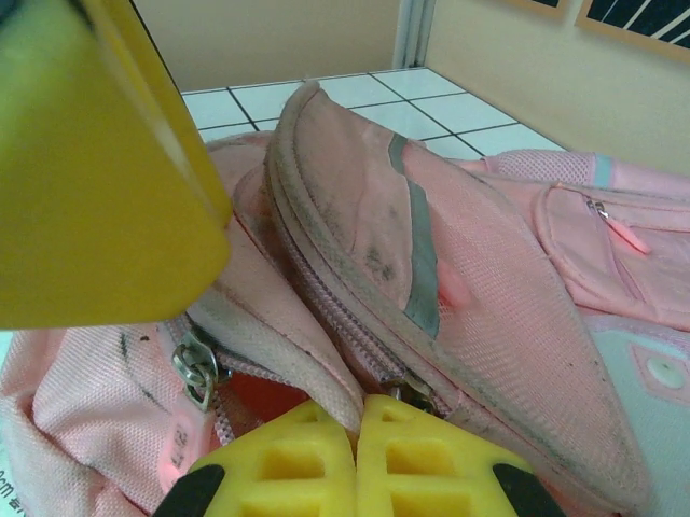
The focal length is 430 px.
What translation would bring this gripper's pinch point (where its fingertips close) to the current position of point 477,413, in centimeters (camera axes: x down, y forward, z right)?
(0.0, 0.3, 2.8)

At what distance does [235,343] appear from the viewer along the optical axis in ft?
0.267

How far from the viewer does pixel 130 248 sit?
50mm

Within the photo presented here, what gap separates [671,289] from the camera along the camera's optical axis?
219 mm

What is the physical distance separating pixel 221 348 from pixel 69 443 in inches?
2.19

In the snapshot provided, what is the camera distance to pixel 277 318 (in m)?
0.081

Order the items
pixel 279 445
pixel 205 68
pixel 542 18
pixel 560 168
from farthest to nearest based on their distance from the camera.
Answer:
pixel 205 68, pixel 542 18, pixel 560 168, pixel 279 445

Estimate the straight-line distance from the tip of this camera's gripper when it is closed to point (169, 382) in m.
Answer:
0.043

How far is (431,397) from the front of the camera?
93 millimetres

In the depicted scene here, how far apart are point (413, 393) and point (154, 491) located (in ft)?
0.217

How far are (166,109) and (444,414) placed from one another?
8.7 centimetres

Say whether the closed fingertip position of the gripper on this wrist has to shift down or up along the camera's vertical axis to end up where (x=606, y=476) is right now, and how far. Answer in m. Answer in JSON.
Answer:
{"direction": "down", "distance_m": 0.020}

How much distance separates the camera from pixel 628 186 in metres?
0.297

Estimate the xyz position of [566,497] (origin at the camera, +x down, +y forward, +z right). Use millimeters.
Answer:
(57, 103, 54)

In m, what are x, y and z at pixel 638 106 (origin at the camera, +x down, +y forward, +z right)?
(-0.155, 0.417, 0.291)

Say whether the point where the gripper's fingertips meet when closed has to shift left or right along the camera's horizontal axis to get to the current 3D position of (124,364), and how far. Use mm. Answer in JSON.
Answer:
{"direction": "left", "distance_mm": 55}

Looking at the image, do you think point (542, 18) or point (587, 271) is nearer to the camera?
point (587, 271)

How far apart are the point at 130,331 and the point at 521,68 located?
56.6 cm

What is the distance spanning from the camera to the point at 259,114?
0.479 m

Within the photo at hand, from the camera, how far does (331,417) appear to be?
0.259ft

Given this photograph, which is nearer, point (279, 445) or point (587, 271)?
point (279, 445)

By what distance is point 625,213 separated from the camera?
0.275m

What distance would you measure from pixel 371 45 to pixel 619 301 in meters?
0.590

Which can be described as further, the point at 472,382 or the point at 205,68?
the point at 205,68

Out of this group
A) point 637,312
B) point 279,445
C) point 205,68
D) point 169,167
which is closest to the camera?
point 169,167

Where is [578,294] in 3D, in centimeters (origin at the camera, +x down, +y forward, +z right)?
(1.6, 21.0, 11.6)

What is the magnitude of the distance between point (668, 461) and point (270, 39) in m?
0.623
